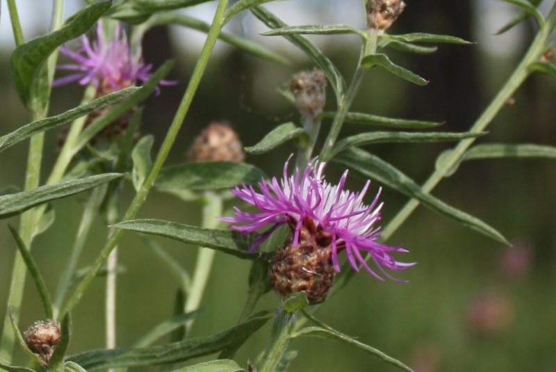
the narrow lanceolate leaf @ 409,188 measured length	1.5 in
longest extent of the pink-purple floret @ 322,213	1.4 in
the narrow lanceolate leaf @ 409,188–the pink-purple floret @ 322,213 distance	1.0 in
